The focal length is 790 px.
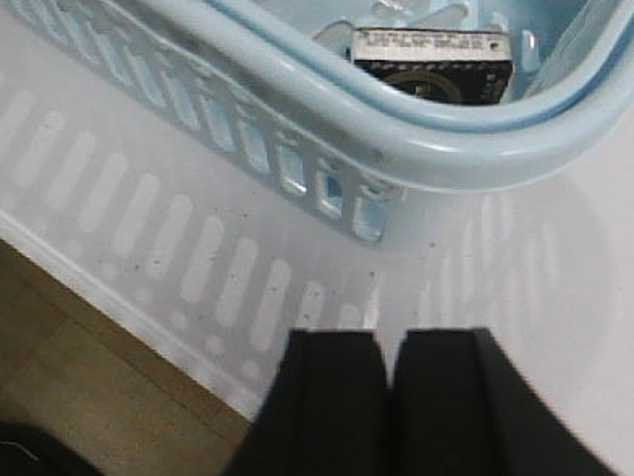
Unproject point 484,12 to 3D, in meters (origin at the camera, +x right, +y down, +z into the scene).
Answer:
(0.091, -0.123, 0.424)

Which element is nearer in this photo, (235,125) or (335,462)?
(335,462)

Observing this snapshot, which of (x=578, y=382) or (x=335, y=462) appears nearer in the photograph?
(x=335, y=462)

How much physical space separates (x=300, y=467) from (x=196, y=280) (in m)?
0.29

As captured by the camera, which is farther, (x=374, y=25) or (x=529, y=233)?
(x=374, y=25)

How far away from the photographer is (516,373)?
3.84 inches

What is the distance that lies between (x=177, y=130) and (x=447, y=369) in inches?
12.40

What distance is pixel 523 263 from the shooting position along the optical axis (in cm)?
38.3

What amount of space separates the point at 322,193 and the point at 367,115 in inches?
5.79

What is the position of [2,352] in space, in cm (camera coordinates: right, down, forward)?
(-45.1, 16.2, 121.2)

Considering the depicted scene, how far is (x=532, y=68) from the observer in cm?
41.0

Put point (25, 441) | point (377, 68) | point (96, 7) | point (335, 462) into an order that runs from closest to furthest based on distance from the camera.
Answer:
point (335, 462)
point (96, 7)
point (377, 68)
point (25, 441)

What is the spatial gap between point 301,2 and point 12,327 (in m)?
0.95

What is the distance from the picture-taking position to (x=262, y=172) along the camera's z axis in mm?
369

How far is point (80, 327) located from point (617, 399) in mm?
989

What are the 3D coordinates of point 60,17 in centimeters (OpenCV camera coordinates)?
(-11.0, -9.5, 34.7)

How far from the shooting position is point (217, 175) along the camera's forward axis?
391mm

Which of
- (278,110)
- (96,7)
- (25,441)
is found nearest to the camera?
(278,110)

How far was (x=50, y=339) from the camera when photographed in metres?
1.22

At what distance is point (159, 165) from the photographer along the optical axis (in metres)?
0.39

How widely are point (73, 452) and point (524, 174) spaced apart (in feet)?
3.55

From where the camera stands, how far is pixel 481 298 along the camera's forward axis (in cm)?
37.6

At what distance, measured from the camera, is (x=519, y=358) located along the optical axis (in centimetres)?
36.8
